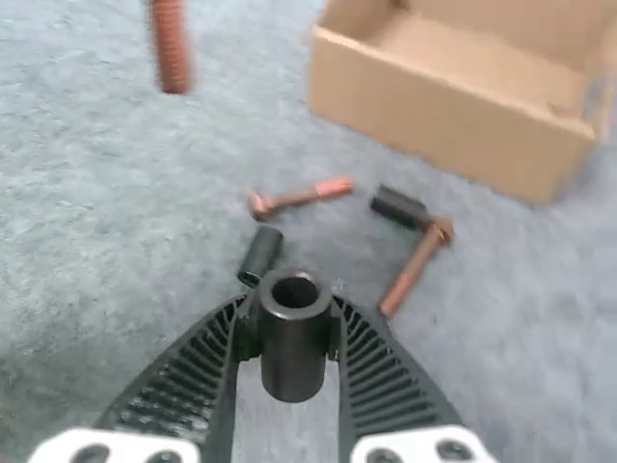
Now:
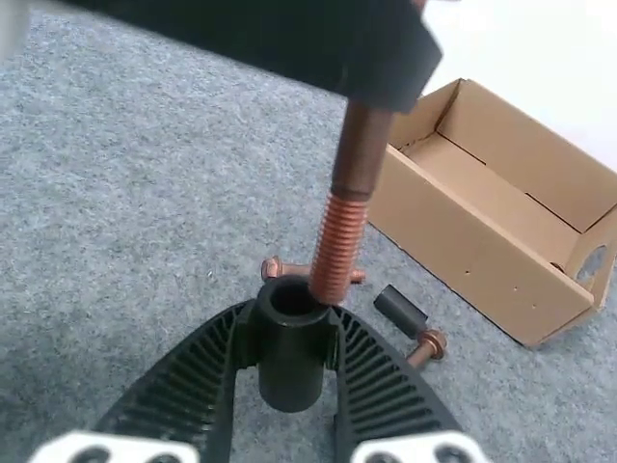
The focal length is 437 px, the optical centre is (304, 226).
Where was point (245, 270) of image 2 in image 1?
[233, 212]
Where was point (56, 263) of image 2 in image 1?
[48, 260]
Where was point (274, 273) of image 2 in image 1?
[260, 207]
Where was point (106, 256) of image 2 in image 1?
[94, 239]
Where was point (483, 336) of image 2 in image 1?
[492, 207]
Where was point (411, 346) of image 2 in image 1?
[416, 237]
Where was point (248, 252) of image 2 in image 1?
[231, 194]
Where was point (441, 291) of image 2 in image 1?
[436, 175]
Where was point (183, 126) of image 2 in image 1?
[129, 89]
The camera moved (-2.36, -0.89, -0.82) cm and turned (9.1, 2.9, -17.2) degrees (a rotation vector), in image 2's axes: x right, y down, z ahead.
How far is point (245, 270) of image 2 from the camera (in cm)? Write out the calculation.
In image 1: (233, 212)
Lens distortion: small
With the camera's turn undone = (233, 212) rotated by (-9.1, -2.9, 17.2) degrees = (207, 257)
Parallax in x = 207 − 245 = -38 px
Pixels from centre = 207 − 304 = -97 px
Depth = (focal length × move right − pixels from centre × move ahead) ÷ parallax = (437 × (-2.36) − (-97) × (-0.82)) ÷ (-38) = (-1031.32 − 79.54) ÷ (-38) = -1110.86 ÷ (-38) = 29.2 cm
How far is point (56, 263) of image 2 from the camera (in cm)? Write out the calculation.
In image 1: (48, 260)
Lens distortion: small
With the camera's turn undone = (48, 260) rotated by (-9.1, -2.9, 17.2) degrees = (5, 247)
Parallax in x = 5 − 56 = -51 px
Pixels from centre = 5 − 304 = -299 px
Depth = (focal length × move right − pixels from centre × move ahead) ÷ parallax = (437 × (-2.36) − (-299) × (-0.82)) ÷ (-51) = (-1031.32 − 245.18) ÷ (-51) = -1276.5 ÷ (-51) = 25.0 cm
